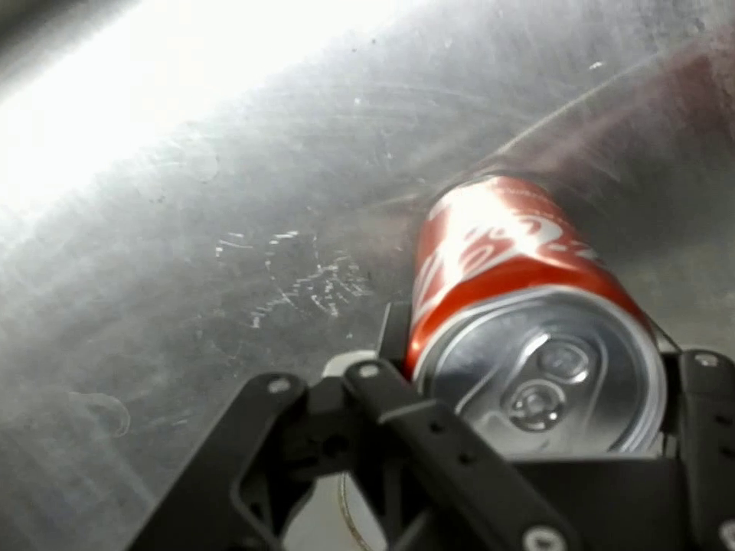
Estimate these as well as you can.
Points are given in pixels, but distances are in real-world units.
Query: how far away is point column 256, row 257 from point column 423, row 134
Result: 8.3 centimetres
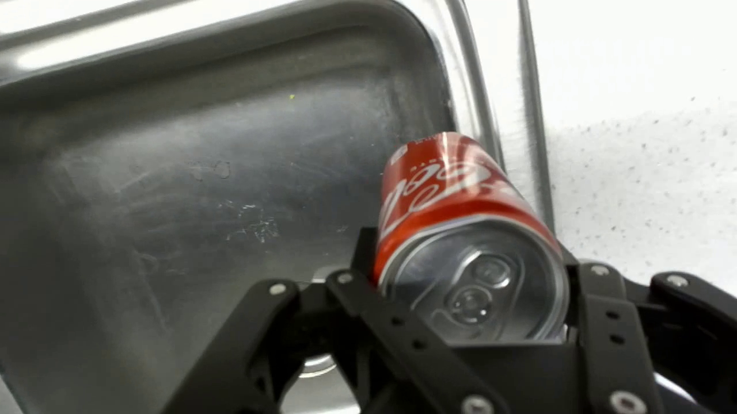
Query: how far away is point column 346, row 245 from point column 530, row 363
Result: 33.1 centimetres
